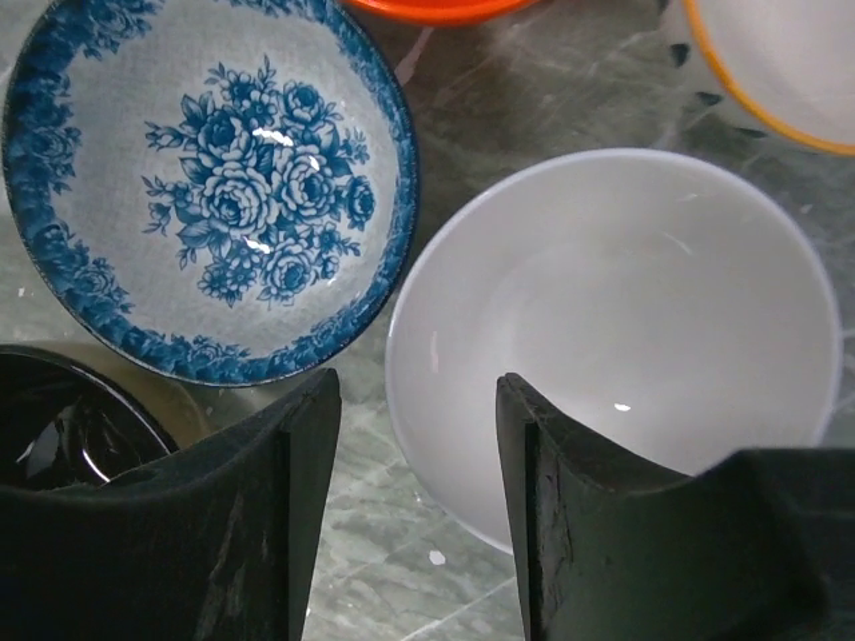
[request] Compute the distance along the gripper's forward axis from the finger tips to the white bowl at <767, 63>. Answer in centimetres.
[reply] Approximately 9.2 cm
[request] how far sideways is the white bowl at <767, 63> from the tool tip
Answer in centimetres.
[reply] Right: 11.2 cm
